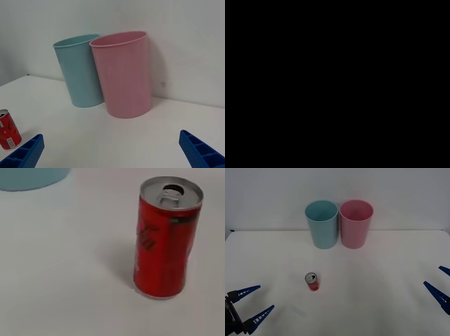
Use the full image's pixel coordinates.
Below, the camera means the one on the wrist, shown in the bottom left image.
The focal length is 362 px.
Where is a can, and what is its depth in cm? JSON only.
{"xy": [168, 238], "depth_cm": 29.2}
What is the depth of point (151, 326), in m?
0.310
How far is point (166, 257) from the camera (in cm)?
30.5
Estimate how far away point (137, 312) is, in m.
0.322
